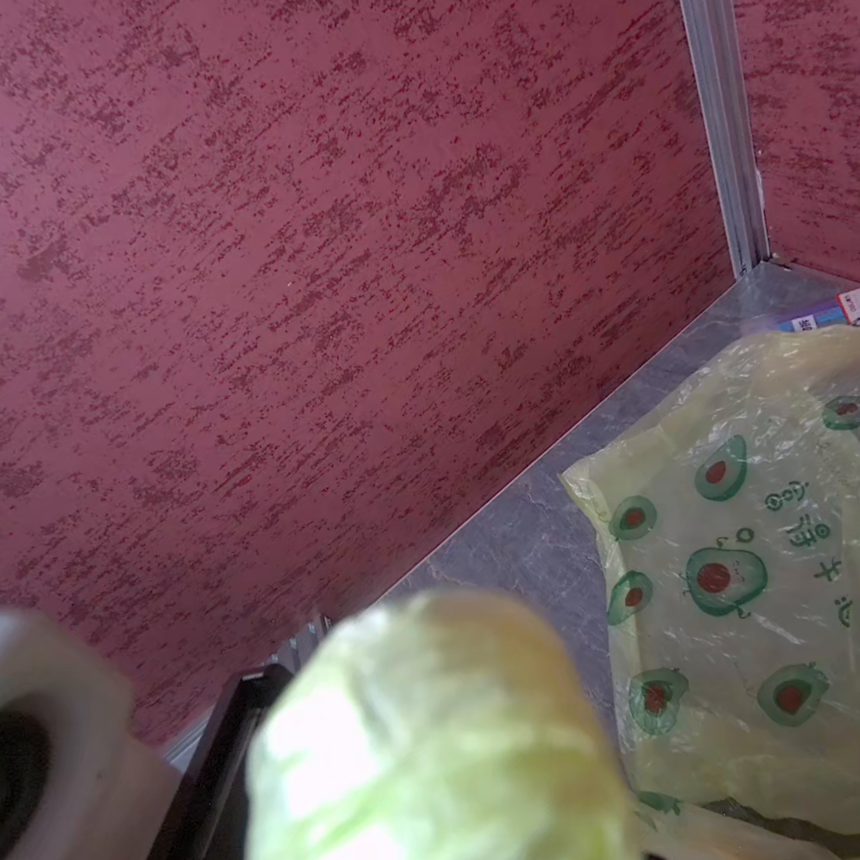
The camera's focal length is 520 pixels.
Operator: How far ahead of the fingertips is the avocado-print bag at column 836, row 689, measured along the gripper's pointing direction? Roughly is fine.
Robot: 19 cm.
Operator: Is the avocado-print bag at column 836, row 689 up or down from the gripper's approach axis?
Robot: Down.
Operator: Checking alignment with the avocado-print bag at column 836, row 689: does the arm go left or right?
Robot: Right.
